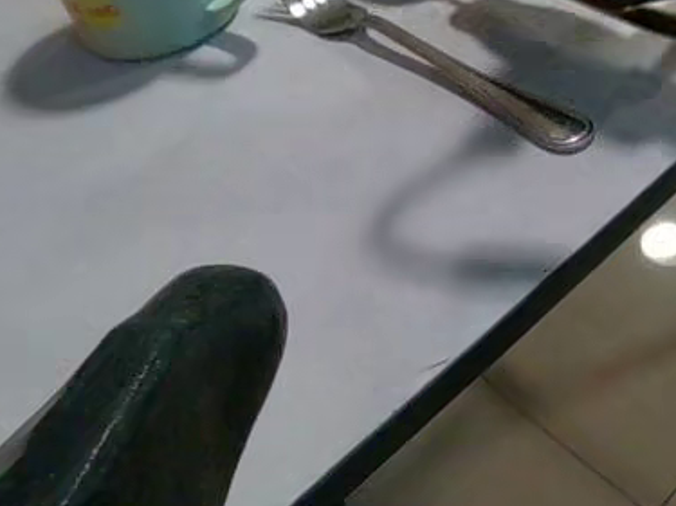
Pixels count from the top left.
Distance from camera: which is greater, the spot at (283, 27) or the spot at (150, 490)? the spot at (283, 27)
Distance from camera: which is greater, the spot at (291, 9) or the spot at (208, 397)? the spot at (291, 9)
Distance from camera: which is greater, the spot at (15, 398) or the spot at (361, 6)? the spot at (361, 6)
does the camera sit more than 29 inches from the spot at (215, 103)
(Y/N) N.
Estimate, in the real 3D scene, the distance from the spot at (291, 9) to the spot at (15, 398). About 8.0 inches, straight-line.
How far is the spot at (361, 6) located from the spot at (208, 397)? roughly 11.3 inches
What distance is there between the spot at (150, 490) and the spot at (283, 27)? Close to 11.6 inches.
